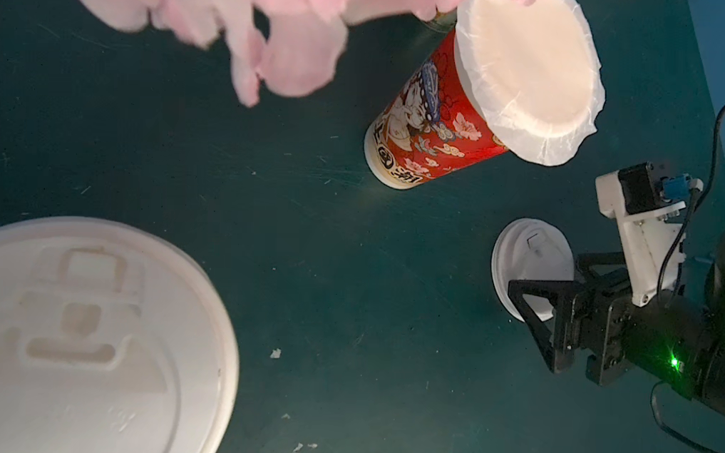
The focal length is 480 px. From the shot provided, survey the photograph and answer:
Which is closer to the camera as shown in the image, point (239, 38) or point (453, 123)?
point (239, 38)

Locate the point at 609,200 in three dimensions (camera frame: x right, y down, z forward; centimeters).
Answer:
(17.3, -1.6, 30.9)

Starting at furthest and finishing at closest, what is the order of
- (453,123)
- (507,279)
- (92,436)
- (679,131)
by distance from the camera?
(679,131) > (507,279) > (453,123) > (92,436)

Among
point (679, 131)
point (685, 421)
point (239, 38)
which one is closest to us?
point (239, 38)

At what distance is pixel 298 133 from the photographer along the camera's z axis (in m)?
0.359

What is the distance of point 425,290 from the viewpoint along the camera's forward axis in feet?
1.256

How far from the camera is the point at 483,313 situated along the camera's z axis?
0.400 meters

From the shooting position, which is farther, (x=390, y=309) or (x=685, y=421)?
(x=685, y=421)

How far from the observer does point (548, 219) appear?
0.440 metres

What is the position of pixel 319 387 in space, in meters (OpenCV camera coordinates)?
(-0.025, 0.101, 0.346)

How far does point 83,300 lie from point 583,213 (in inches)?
16.98

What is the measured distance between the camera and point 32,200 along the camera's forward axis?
0.302m

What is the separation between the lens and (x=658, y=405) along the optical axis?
461 millimetres

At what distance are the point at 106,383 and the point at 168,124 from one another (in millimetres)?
210

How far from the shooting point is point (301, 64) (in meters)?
0.085

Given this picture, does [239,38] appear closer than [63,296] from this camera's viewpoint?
Yes

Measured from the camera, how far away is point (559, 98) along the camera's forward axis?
237 mm

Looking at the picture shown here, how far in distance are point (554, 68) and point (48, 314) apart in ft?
0.748

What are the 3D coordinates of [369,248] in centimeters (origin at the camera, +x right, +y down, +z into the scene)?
(0.9, 1.5, 36.9)

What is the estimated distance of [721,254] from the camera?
233 millimetres

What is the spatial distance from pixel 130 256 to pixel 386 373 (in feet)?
0.800

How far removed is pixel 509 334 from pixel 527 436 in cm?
8.0

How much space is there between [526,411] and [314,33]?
1.308 ft
